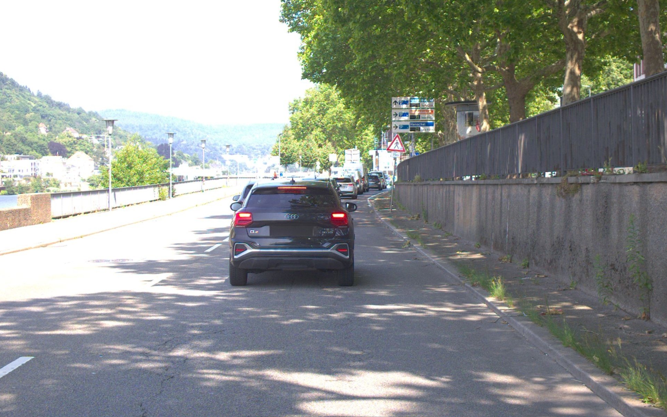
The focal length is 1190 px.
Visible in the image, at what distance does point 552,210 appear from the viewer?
698 inches

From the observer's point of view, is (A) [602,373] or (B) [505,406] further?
(A) [602,373]

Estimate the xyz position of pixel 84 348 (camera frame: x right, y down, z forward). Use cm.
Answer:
(-226, 126, 1081)

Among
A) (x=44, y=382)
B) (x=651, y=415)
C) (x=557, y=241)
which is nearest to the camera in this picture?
(x=651, y=415)

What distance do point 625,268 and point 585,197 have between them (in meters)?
2.34

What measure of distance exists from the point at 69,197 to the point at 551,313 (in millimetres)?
35135

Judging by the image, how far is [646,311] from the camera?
40.0ft

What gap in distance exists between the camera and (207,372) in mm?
9412

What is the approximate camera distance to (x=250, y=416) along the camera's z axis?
781cm

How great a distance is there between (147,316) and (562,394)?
19.1 feet

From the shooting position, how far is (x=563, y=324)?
1180cm

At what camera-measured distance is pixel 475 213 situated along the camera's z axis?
27.9 m

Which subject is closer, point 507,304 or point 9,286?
point 507,304

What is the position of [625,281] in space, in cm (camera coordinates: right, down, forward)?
(323, 80, 1320)

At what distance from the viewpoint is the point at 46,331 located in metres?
11.9

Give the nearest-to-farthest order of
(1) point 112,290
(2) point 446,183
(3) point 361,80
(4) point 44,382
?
(4) point 44,382 < (1) point 112,290 < (2) point 446,183 < (3) point 361,80

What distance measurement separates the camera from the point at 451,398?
8.53 meters

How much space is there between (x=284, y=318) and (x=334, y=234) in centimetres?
348

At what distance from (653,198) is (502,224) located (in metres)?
11.1

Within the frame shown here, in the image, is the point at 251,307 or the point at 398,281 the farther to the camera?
the point at 398,281

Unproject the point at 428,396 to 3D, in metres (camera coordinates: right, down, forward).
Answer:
(0.68, 1.34, 8.55)

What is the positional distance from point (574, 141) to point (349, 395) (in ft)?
30.1

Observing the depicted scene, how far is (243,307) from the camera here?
14.1m
